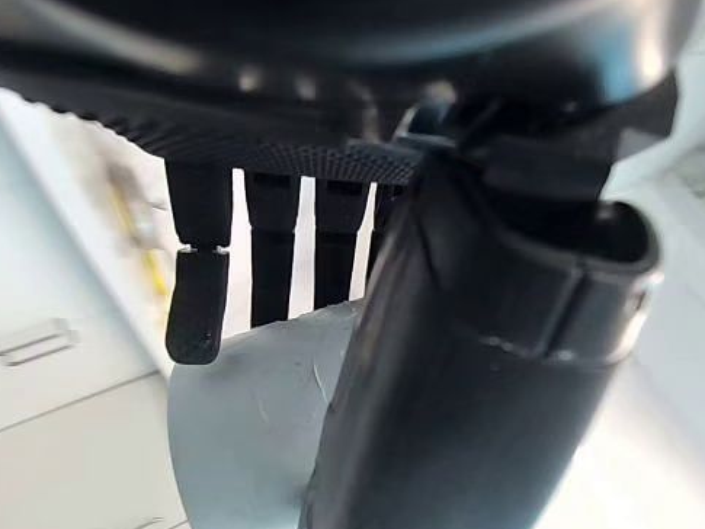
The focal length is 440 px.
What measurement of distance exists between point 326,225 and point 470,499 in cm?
9.2

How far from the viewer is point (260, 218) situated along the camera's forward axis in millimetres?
145

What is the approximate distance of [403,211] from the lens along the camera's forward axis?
6.2 cm

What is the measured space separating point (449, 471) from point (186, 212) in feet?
0.320

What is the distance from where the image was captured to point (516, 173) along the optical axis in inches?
2.15

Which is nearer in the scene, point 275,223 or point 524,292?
point 524,292

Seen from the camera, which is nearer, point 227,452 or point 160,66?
point 160,66

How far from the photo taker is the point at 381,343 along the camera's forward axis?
0.201 ft

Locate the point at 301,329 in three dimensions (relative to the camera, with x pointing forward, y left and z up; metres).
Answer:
(0.126, 0.015, -0.018)

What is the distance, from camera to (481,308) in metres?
0.051

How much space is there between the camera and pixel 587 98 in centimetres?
5.4

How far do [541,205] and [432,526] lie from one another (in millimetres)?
49

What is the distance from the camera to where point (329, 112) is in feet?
0.188

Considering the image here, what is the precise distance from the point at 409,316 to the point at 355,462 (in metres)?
0.026

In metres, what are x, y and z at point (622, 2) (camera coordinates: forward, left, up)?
(0.049, -0.029, 0.028)

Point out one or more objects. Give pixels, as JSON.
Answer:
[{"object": "pale cup", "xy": [260, 432]}]

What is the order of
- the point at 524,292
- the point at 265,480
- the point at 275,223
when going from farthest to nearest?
1. the point at 275,223
2. the point at 265,480
3. the point at 524,292

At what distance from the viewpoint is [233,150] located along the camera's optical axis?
0.085 m
